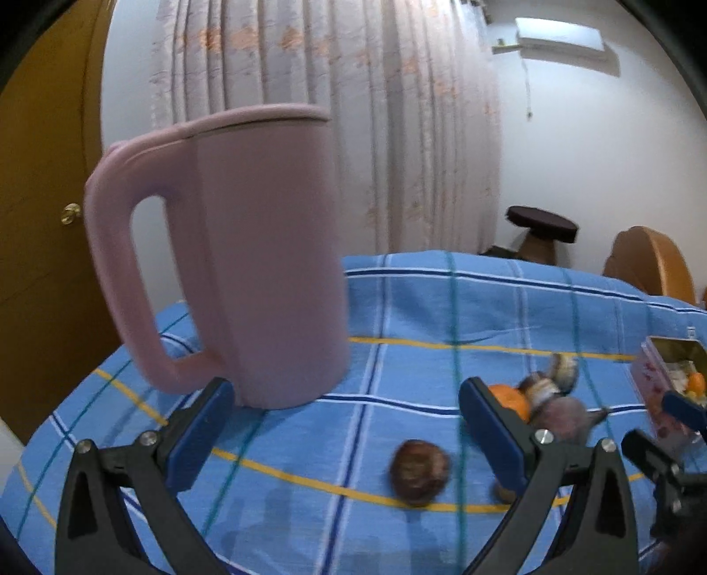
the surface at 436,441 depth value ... 17 centimeters
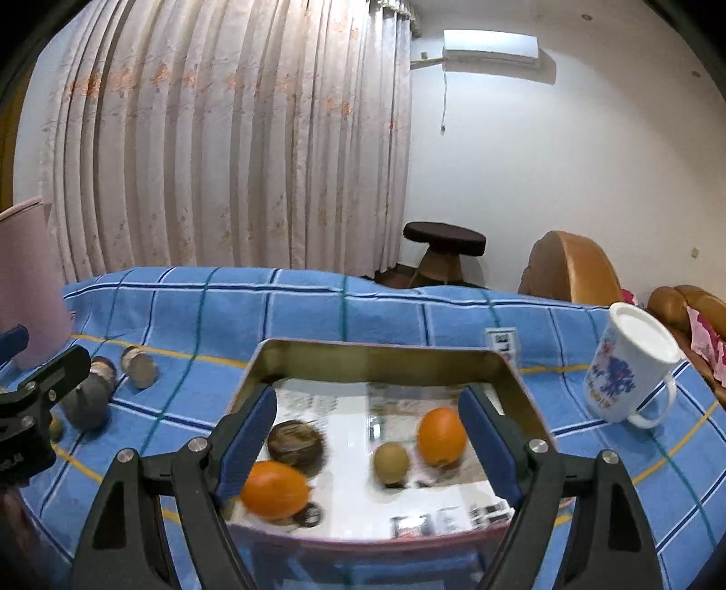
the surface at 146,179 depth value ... 66 centimeters
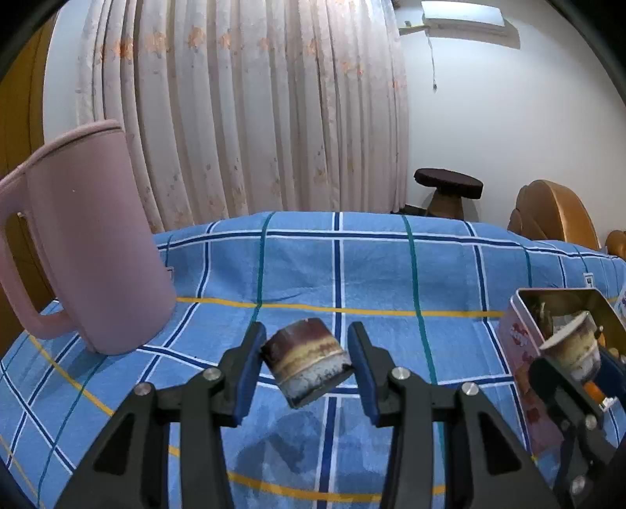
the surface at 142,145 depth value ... 59 centimeters
